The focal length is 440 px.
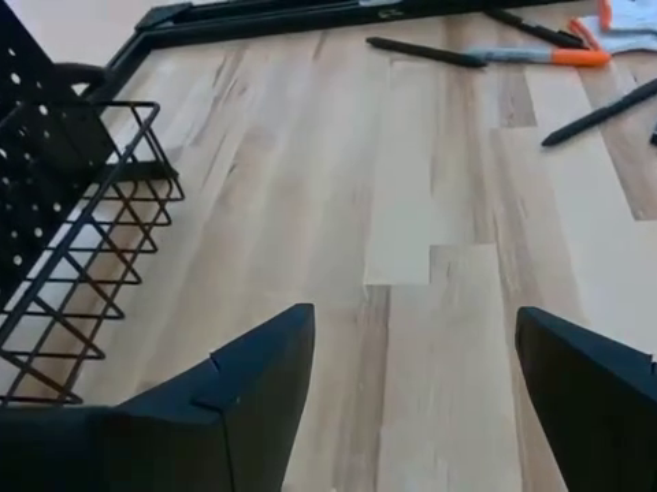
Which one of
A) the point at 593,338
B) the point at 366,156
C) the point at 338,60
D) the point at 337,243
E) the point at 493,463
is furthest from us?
the point at 338,60

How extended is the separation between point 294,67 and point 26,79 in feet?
0.812

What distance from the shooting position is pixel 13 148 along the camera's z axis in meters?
0.322

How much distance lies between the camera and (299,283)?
0.985ft

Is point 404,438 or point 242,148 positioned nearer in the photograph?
point 404,438

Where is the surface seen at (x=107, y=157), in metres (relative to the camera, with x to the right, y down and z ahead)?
(-0.190, -0.076, 0.405)

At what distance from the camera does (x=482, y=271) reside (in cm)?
27.2

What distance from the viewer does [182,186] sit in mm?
397

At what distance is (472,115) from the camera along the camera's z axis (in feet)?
1.219

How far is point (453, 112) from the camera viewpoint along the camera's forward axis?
1.247ft

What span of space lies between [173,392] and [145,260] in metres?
0.303

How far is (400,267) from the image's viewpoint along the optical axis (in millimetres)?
289

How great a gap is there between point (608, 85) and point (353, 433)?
1.160ft

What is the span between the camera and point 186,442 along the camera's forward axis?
5.1 cm

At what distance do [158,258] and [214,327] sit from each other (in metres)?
0.086

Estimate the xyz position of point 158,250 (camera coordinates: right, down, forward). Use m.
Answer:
(-0.128, 0.004, 0.351)

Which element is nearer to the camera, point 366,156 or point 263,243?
point 263,243
